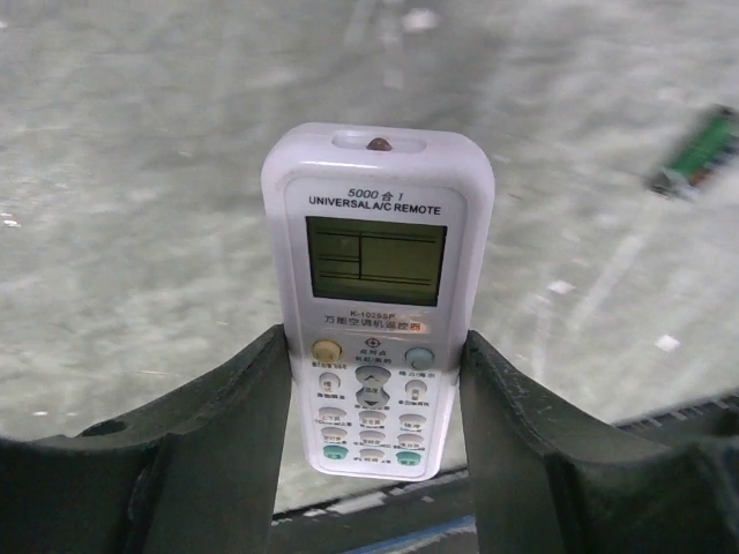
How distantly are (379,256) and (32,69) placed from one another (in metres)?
0.111

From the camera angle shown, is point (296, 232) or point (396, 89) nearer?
point (296, 232)

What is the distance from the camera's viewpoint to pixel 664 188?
21.5 cm

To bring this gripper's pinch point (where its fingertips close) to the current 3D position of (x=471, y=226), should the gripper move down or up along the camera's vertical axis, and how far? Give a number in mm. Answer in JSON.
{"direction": "up", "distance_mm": 29}

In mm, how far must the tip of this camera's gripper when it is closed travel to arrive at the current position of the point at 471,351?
33

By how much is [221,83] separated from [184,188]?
3.7cm

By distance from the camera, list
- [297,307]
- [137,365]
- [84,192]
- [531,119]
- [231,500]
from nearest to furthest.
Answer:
[231,500], [297,307], [84,192], [531,119], [137,365]

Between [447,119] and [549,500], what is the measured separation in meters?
0.141

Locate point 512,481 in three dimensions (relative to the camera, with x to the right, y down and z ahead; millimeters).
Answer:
(25, 36, 85)

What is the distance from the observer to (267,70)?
0.154 metres

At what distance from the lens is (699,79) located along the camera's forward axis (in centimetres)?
19.0

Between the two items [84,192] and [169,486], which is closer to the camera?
[169,486]

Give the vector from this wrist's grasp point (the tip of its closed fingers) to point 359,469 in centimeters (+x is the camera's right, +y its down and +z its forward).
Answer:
(-0.6, 4.9, 2.5)

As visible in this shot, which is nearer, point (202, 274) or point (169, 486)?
point (169, 486)

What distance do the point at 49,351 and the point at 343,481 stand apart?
6.71 inches

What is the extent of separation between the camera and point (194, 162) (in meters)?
0.165

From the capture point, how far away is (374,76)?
16.2cm

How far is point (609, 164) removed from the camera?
0.667 feet

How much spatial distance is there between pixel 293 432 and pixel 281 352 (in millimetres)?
138

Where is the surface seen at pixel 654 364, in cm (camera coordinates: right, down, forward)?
(17.8, 5.4, 29.9)

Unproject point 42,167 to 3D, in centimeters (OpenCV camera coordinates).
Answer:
(-9.9, -3.3, 15.5)

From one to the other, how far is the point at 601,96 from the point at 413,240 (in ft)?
0.409

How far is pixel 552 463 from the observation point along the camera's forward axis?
6.3cm

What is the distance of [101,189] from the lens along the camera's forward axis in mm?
163

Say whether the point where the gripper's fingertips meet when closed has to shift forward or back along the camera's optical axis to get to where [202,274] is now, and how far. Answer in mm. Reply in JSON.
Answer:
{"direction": "forward", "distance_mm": 40}

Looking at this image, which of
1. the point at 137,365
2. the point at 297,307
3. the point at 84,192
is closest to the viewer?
the point at 297,307

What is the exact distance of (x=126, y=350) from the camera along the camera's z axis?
0.658 ft
